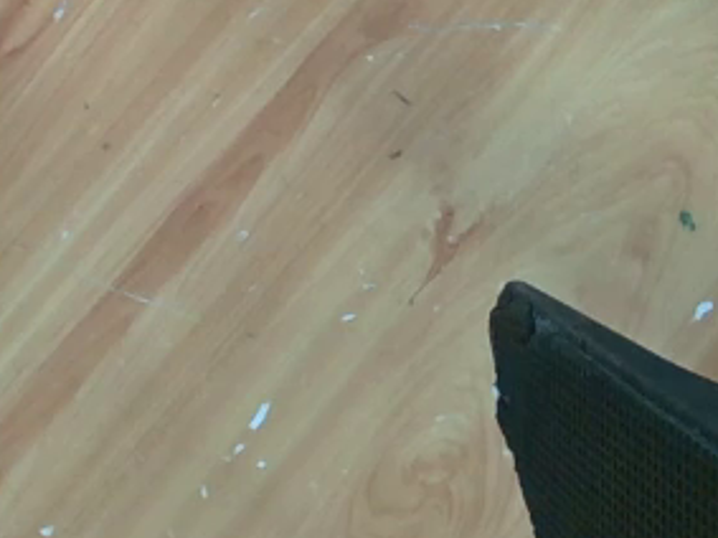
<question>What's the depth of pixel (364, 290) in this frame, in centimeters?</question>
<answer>Roughly 32.8 centimeters</answer>
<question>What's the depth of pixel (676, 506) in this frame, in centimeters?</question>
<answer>Roughly 10.2 centimeters</answer>
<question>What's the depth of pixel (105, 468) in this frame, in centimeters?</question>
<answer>Roughly 31.9 centimeters</answer>
